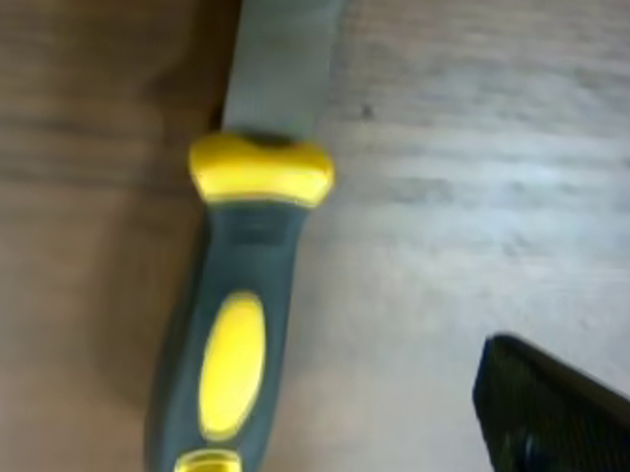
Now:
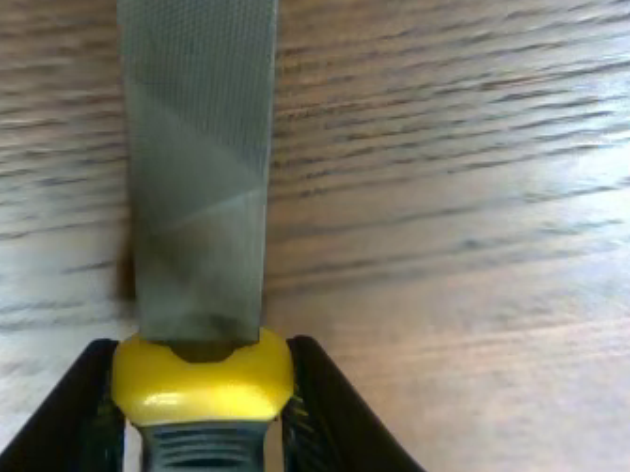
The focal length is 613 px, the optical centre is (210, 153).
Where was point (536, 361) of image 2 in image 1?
[515, 287]
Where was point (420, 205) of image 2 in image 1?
[497, 148]
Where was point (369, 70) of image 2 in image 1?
[510, 42]
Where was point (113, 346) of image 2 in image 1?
on the gripper
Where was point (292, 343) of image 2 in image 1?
on the gripper
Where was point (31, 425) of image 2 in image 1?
on the gripper
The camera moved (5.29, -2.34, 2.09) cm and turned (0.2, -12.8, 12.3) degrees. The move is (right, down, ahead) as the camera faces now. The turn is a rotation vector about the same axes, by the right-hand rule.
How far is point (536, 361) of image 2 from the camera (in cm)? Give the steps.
Match in image 1: (515, 287)
Lens distortion: small
With the camera's turn undone = (515, 287) rotated by (-0.2, 12.8, -12.3) degrees = (738, 216)
Shift in x = 738 − 536 = 202 px
Pixels from centre = 738 − 210 = 528 px
Depth = (focal length × move right − pixels from centre × move ahead) ÷ shift = (613 × 5.29 − 528 × 2.09) ÷ 202 = (3242.77 − 1103.52) ÷ 202 = 2139.25 ÷ 202 = 10.6 cm
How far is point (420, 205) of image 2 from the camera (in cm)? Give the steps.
Match in image 1: (497, 148)
Lens distortion: small
With the camera's turn undone = (497, 148) rotated by (-0.2, 12.8, -12.3) degrees = (677, 64)
Shift in x = 677 − 420 = 257 px
Pixels from centre = 677 − 210 = 467 px
Depth = (focal length × move right − pixels from centre × move ahead) ÷ shift = (613 × 5.29 − 467 × 2.09) ÷ 257 = (3242.77 − 976.03) ÷ 257 = 2266.74 ÷ 257 = 8.8 cm
